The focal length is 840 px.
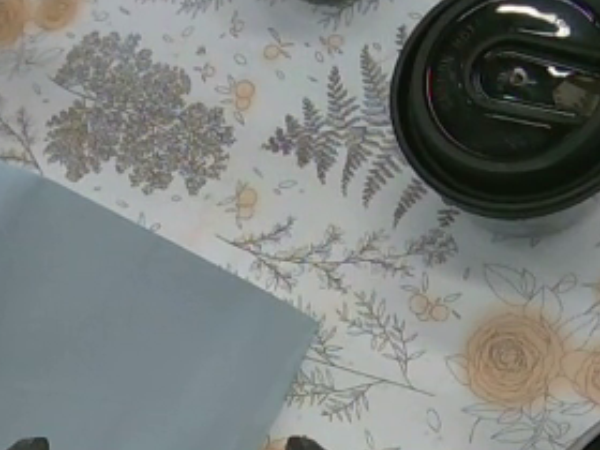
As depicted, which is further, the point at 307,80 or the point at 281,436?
the point at 307,80

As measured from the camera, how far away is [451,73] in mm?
317

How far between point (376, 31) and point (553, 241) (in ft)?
0.457

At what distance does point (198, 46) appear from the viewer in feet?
1.576

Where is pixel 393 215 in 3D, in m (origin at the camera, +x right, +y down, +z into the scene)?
(0.044, -0.003, 0.421)

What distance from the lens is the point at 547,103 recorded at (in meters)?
0.307

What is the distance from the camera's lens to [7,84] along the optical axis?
1.689 ft

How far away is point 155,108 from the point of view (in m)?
0.478

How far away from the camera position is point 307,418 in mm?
405

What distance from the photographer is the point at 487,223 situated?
1.335 ft

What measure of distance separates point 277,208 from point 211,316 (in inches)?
6.07

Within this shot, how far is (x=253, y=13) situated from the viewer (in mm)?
475

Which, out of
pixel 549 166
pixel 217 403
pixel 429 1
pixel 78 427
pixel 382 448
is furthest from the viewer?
pixel 429 1

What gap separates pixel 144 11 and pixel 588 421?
322 mm

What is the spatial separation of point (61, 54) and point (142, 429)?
300 mm

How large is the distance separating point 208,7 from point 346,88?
0.098 meters

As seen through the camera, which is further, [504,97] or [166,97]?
[166,97]

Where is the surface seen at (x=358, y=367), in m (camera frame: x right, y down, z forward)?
(0.028, 0.068, 0.405)

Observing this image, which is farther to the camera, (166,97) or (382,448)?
(166,97)

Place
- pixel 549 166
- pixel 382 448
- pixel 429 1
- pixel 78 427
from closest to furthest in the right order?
pixel 78 427, pixel 549 166, pixel 382 448, pixel 429 1

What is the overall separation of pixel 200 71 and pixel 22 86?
0.389 ft

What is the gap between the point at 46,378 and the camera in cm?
21.5

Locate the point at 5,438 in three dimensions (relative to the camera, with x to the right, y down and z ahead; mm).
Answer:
(-77, 55, 207)
